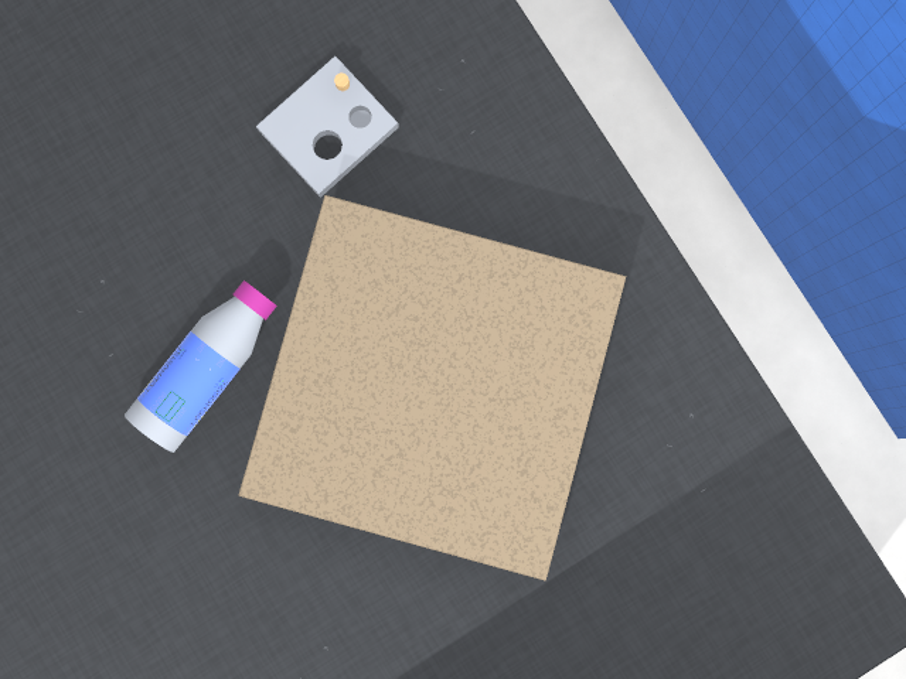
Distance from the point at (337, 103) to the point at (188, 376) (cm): 22.9 centimetres
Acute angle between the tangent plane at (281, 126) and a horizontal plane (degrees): 0°
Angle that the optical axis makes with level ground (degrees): 85°
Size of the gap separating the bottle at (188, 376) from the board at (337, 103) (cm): 8.4 centimetres
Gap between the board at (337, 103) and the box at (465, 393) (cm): 1.1 centimetres
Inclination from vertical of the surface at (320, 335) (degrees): 90°
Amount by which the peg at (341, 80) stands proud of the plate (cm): 1.0 centimetres
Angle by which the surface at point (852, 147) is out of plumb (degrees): 0°
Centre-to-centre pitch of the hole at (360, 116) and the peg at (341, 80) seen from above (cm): 2.8 centimetres
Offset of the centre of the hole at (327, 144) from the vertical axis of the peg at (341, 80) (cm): 4.7 centimetres
